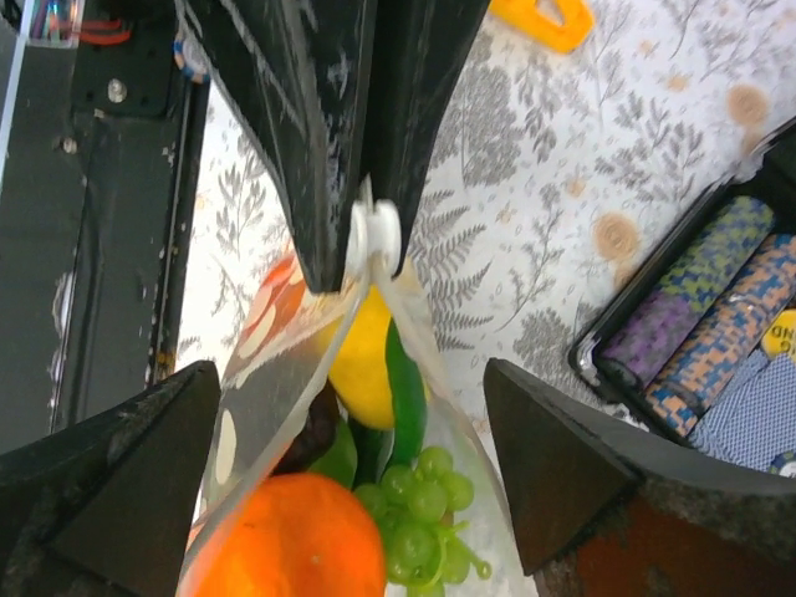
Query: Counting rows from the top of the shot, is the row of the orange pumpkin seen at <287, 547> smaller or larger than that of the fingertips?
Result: Larger
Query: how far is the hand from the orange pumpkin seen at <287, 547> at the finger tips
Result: Around 8.0 centimeters
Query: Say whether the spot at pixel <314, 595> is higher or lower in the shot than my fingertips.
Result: Lower
